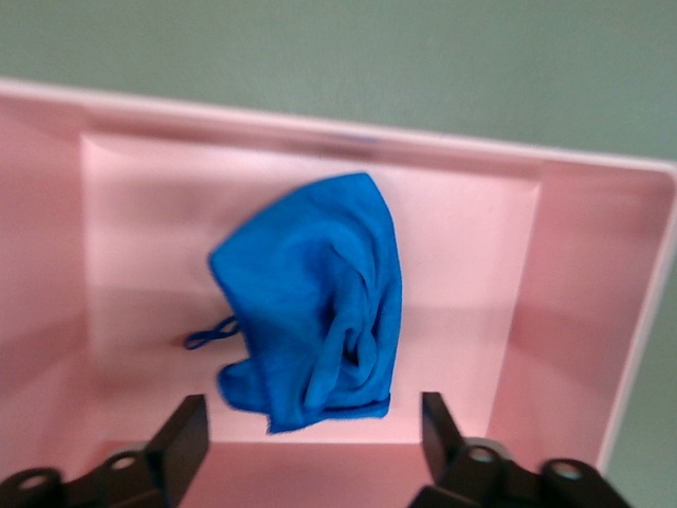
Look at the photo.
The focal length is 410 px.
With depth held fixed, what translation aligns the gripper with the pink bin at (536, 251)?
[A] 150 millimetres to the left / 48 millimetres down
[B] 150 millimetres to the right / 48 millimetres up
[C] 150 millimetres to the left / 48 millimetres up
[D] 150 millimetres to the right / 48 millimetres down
[B]
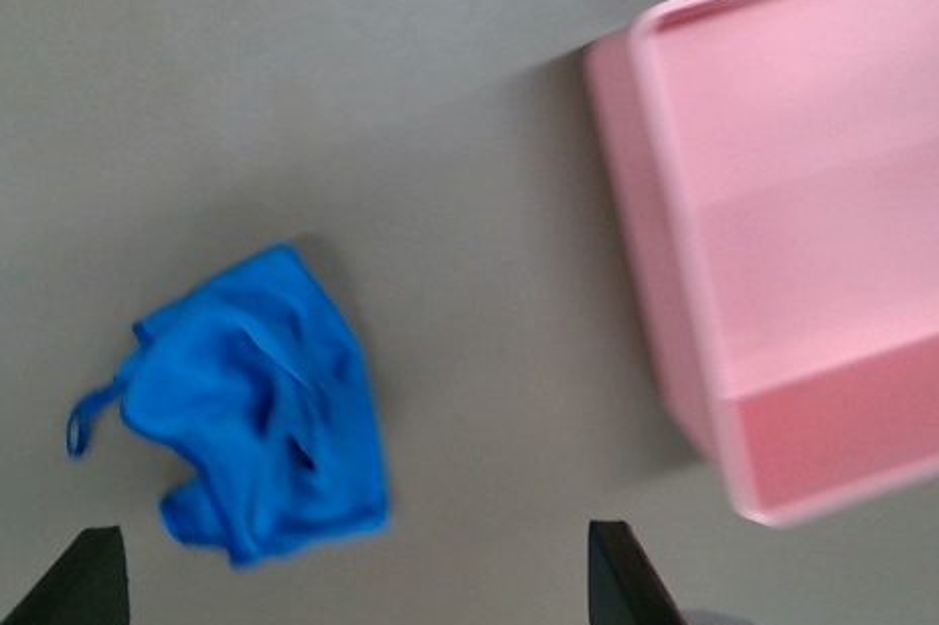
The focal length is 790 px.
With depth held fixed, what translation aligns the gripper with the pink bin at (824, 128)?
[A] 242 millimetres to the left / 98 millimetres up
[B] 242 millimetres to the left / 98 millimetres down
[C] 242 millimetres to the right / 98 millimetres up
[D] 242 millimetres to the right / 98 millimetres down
[C]
